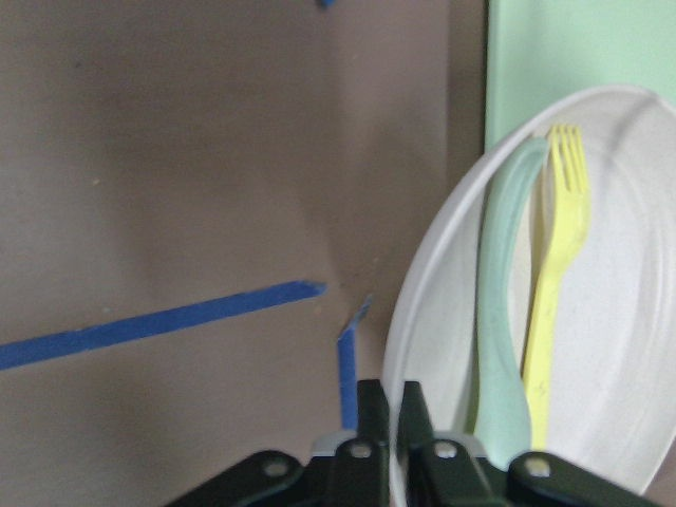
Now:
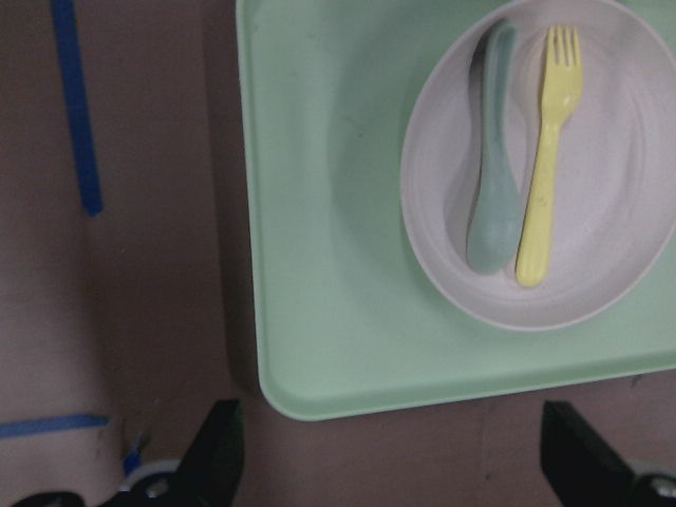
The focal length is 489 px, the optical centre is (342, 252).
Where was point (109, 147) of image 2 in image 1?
out of view
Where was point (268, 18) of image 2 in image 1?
out of view
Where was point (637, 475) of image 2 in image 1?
on the gripper
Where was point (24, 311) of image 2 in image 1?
out of view
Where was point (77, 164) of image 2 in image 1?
out of view
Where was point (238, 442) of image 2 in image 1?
on the gripper
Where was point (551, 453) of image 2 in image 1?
on the gripper
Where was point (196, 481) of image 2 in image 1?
on the gripper
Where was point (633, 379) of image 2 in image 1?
hidden
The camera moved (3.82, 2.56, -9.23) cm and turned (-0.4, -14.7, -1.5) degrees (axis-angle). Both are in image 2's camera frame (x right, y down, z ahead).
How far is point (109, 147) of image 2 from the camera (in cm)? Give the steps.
Match in image 1: out of view, so can't triangulate
Depth by eye ≈ 27.7 cm
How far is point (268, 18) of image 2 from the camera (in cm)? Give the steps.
Match in image 1: out of view, so can't triangulate
Depth by eye ≈ 28.3 cm
